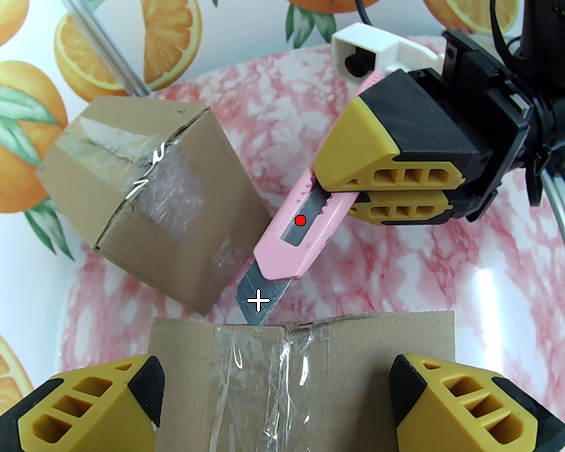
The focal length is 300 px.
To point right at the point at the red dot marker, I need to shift one inch right and one inch up.
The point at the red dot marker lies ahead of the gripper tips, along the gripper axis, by two inches.
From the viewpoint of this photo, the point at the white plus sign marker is five inches away.
